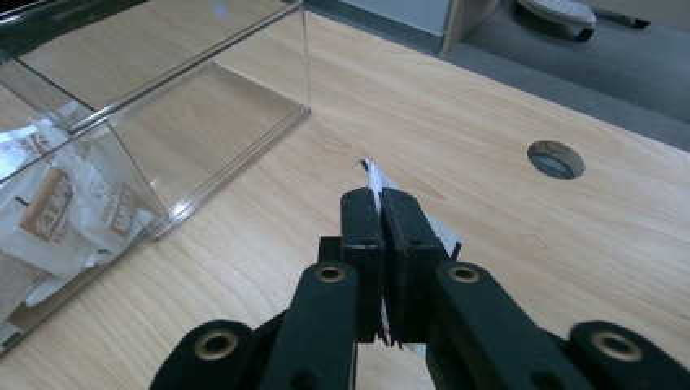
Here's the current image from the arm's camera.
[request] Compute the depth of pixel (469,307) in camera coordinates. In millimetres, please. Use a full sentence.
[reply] The distance from the camera to pixel (469,307) is 61 mm.
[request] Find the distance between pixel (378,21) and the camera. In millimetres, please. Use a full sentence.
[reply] Looking through the camera, pixel (378,21) is about 1599 mm away.
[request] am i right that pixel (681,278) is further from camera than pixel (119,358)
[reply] Yes.
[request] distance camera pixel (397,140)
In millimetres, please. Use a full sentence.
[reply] The depth of pixel (397,140) is 334 mm.
